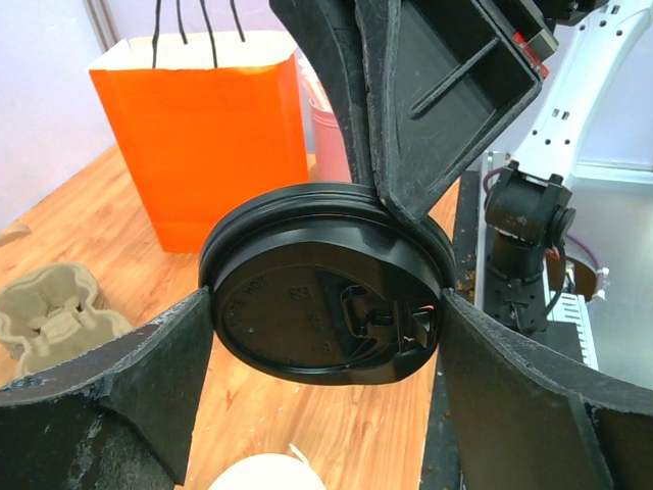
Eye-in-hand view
> Compared with the point at column 415, row 430, is the point at column 431, row 105 farther from the camera?
A. Yes
B. No
B
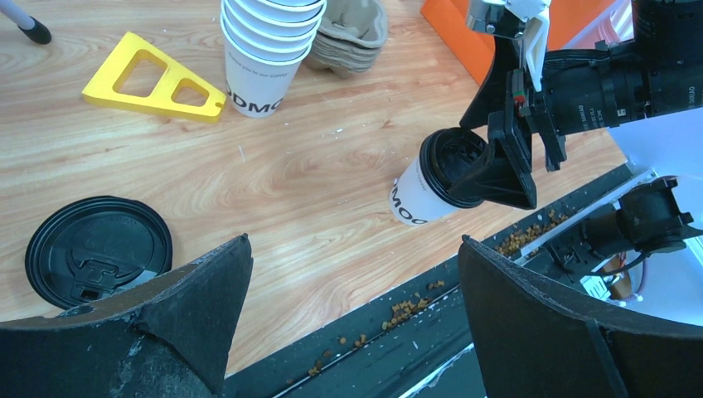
> Compared with the point at column 240, row 319, is the point at column 98, row 211 farther from the camera?
A. Yes
B. No
B
